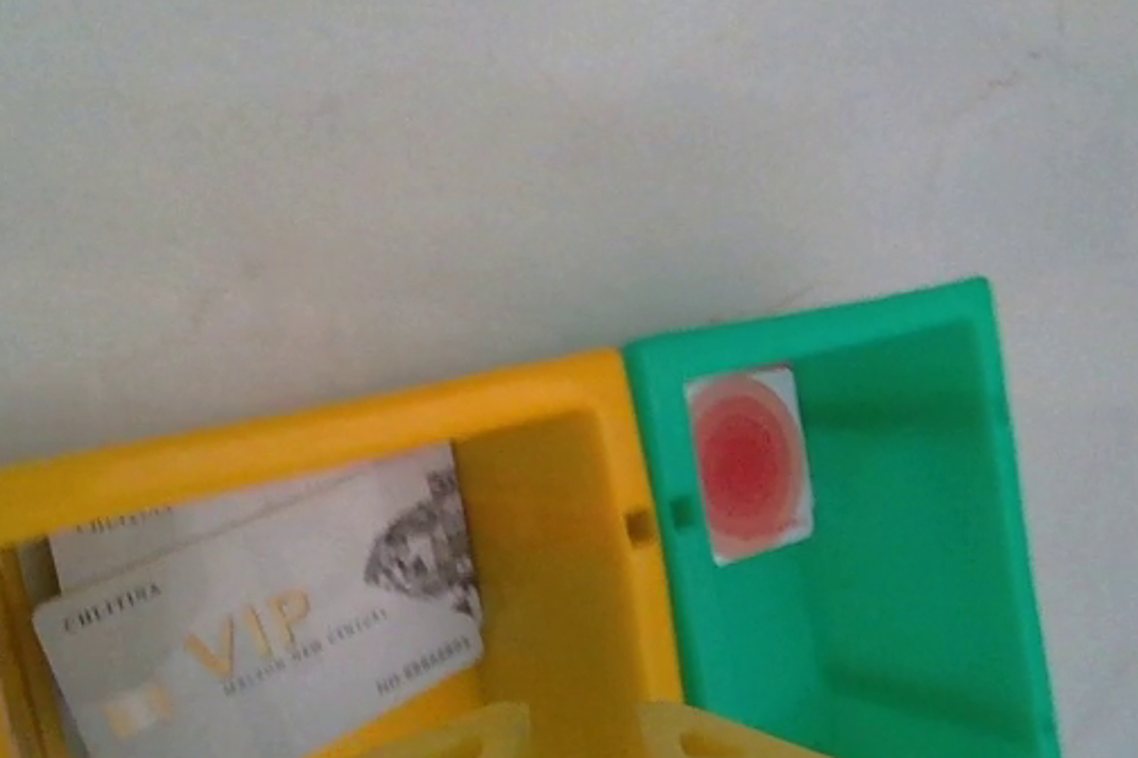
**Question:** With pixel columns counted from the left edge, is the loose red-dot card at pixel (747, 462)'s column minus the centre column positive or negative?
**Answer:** Positive

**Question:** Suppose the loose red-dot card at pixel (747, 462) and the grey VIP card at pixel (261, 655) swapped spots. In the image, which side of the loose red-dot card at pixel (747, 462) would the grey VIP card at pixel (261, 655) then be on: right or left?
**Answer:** Right

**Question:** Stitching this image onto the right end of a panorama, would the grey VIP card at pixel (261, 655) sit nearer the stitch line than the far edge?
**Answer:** Yes

